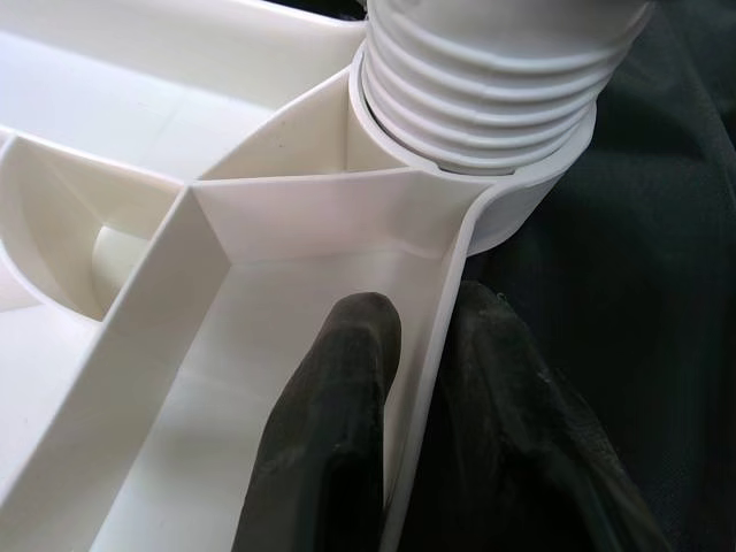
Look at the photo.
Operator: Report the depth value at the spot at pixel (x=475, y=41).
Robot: It's roughly 7.0 cm from the lens.
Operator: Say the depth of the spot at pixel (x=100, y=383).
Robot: The spot at pixel (x=100, y=383) sits about 9.3 cm away.
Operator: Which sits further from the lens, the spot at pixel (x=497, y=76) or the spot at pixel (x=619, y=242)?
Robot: My answer is the spot at pixel (x=619, y=242).
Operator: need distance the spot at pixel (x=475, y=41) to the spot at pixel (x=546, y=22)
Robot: It comes to 1.0 cm.
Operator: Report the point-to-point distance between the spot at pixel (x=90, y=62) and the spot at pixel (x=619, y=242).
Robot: Best guess: 19.2 cm.
